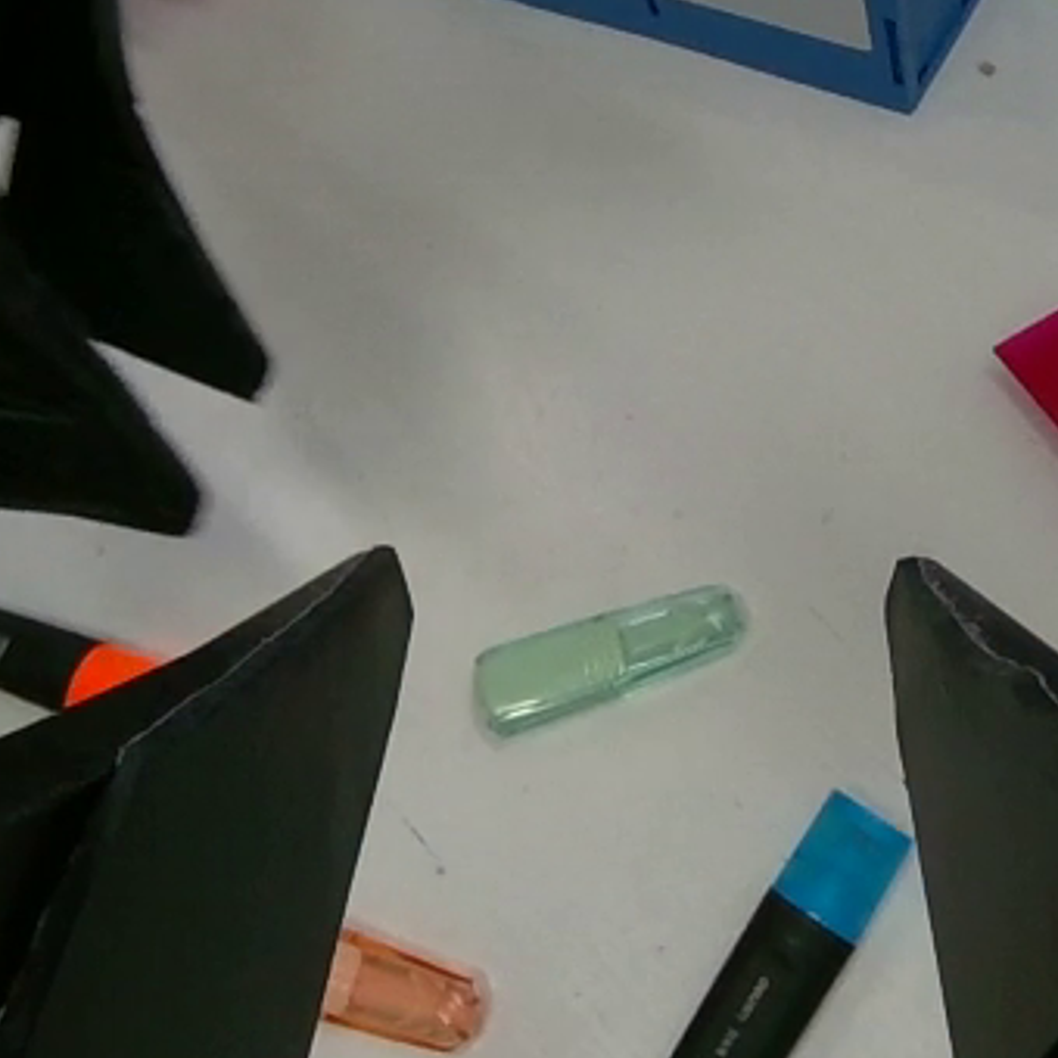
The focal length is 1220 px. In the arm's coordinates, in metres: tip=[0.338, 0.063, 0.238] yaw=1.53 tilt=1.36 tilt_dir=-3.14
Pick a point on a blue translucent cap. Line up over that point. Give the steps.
Blue translucent cap: at (838, 875)
Going straight down, the gripper lands at: (836, 852)
Gap right in the picture ~ 0.000 m
Gap up in the picture ~ -0.006 m
Picture right, in the arm's axes = (cos(yaw), sin(yaw)) = (cos(1.53), sin(1.53)) = (0.041, 0.999)
Picture up, in the arm's axes = (-sin(yaw), cos(yaw)) = (-0.999, 0.041)
Move = gap right * picture right + gap up * picture up = 0.000 * (0.041, 0.999) + (-0.006) * (-0.999, 0.041) = (0.006, 0.000) m
Goal = tip + move = (0.338, 0.063) + (0.006, 0.000) = (0.344, 0.063) m
Distance to move = sqrt(0.006**2 + 0.000**2) = 0.006 m
Lined up to begin with (within 0.02 m)? 0.006 < 0.02, so yes
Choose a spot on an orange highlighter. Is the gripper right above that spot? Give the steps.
Orange highlighter: at (390, 991)
Going straight down, the gripper lands at: (836, 852)
Gap right in the picture ~ -0.129 m
Gap up in the picture ~ -0.033 m
Picture right, in the arm's axes = (cos(yaw), sin(yaw)) = (cos(1.53), sin(1.53)) = (0.041, 0.999)
Picture up, in the arm's axes = (-sin(yaw), cos(yaw)) = (-0.999, 0.041)
Move = gap right * picture right + gap up * picture up = -0.129 * (0.041, 0.999) + (-0.033) * (-0.999, 0.041) = (0.028, -0.130) m
Goal = tip + move = (0.338, 0.063) + (0.028, -0.130) = (0.366, -0.067) m
Distance to move = sqrt(0.028**2 + (-0.130)**2) = 0.133 m
Lined up (within 0.02 m)? 0.133 >= 0.02, so no
